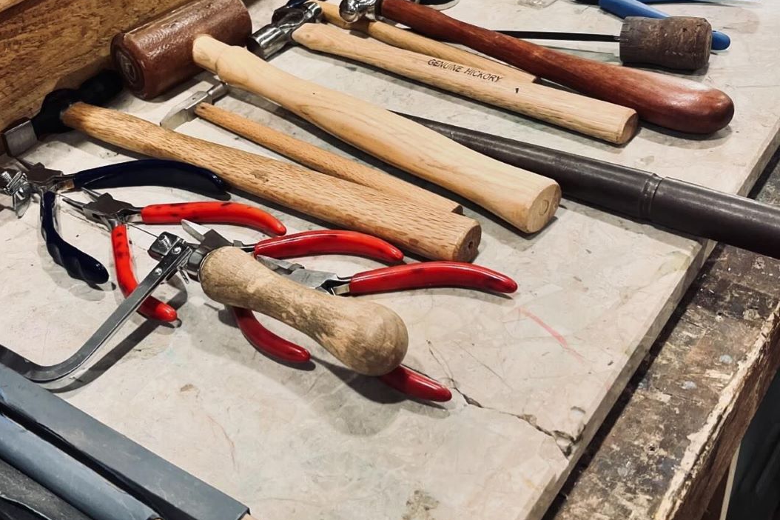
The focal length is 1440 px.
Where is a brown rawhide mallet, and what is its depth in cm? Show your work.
Position in the image: (325, 107)
Edges: (136, 27), (553, 209)
Span in the image = sqrt((553 - 136)^2 + (209 - 27)^2) = 455 px
True span: about 27.3 cm
Depth = focal length * true span / span in the image = 1440 * 27.3 / 455 = 86.4 cm
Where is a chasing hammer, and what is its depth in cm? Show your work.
Position in the image: (253, 172)
Edges: (43, 107), (478, 244)
Span in the image = sqrt((478 - 43)^2 + (244 - 107)^2) = 456 px
True span: about 25.9 cm
Depth = focal length * true span / span in the image = 1440 * 25.9 / 456 = 81.8 cm
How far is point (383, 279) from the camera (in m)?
0.753
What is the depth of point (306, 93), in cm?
87.6
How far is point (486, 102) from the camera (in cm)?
88.5
